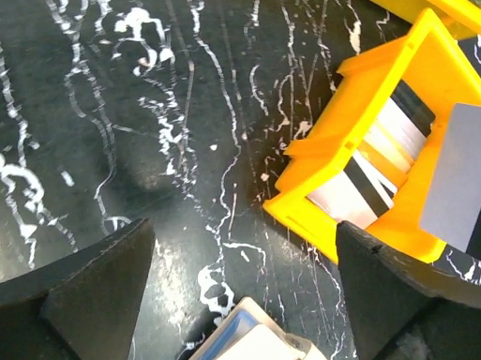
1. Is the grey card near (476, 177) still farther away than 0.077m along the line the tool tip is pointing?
No.
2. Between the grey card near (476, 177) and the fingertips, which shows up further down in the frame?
The fingertips.
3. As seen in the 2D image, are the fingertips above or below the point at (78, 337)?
Above.
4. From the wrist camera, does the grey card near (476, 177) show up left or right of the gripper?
right
